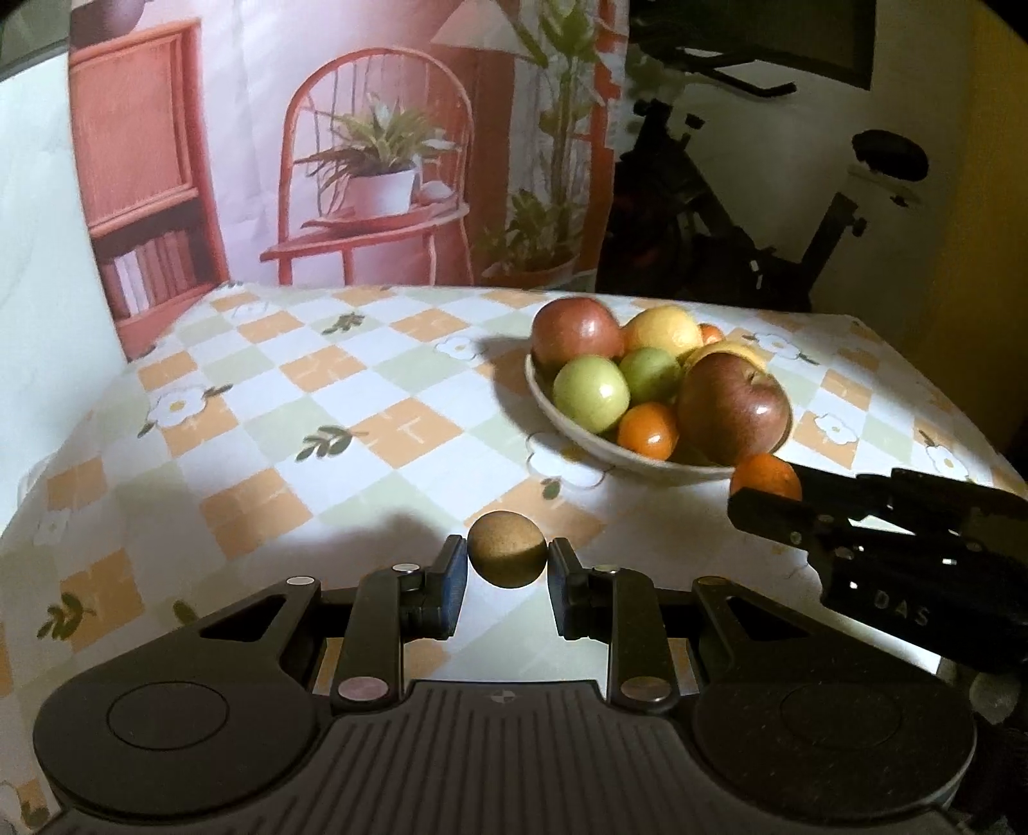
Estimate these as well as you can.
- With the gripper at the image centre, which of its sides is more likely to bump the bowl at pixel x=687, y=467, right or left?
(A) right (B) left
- (A) right
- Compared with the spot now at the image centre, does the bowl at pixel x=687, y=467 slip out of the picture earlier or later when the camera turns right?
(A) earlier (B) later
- (B) later
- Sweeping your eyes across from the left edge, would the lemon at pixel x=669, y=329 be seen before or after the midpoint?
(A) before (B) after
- (B) after
